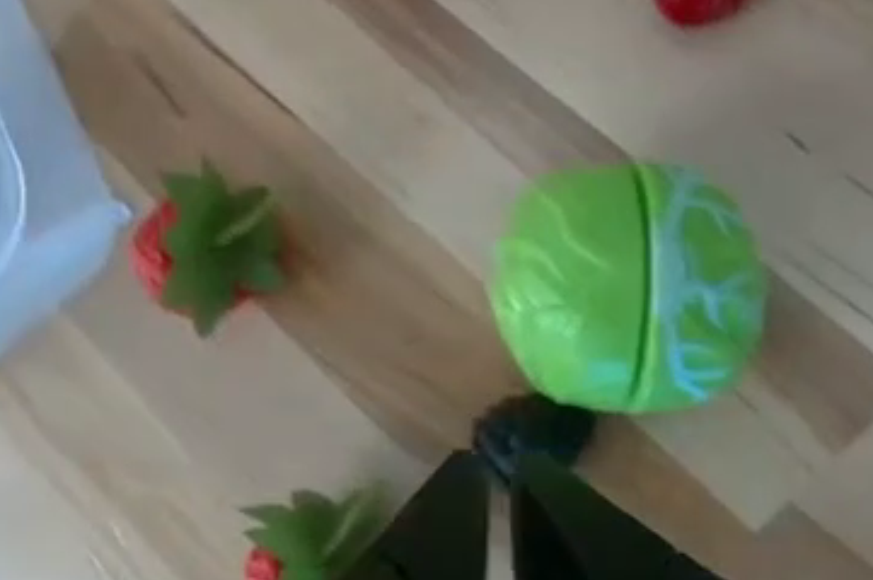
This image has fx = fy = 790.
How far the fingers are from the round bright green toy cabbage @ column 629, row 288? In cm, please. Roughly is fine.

5 cm.

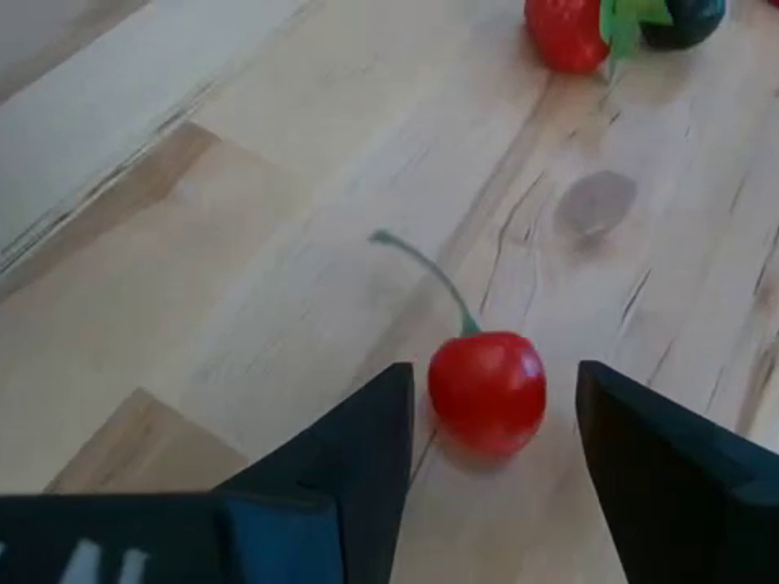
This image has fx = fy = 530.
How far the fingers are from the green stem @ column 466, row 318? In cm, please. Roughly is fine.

2 cm.

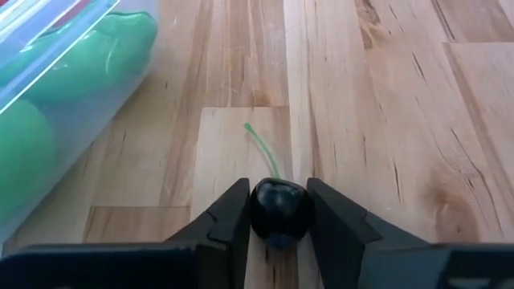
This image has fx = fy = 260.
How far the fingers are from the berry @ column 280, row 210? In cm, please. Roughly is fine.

2 cm.

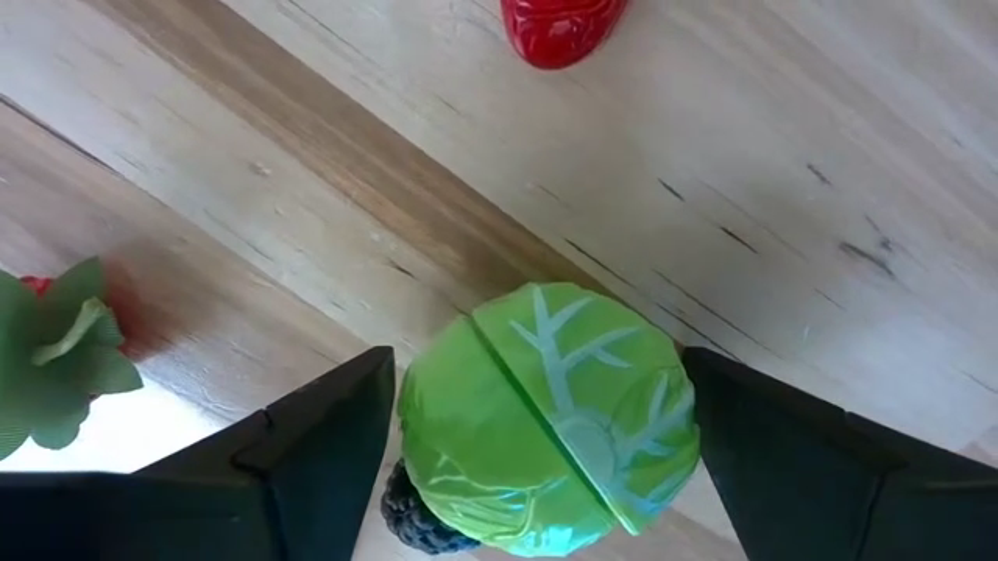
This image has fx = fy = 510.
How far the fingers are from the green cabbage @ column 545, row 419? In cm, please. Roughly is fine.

3 cm.

